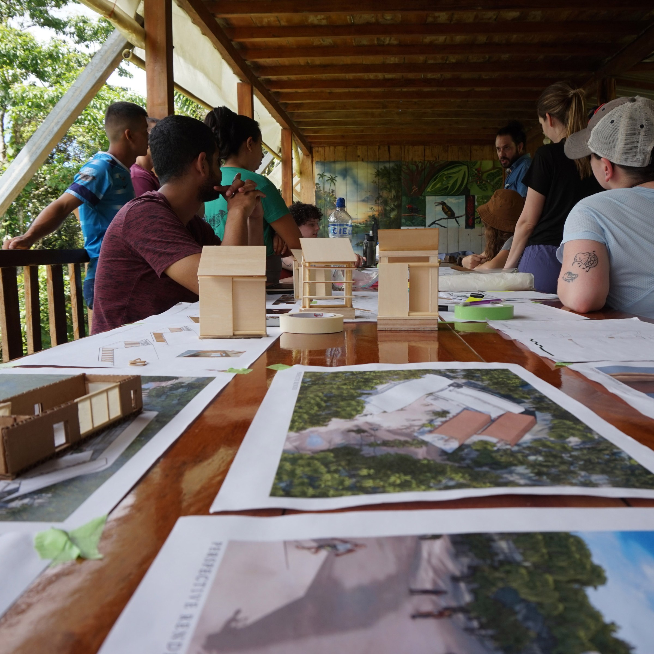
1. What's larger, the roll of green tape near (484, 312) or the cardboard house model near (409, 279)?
the cardboard house model
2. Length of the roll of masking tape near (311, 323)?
about 0.11m
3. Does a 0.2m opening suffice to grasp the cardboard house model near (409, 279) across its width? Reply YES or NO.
YES
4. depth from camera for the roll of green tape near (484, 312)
about 1.47m
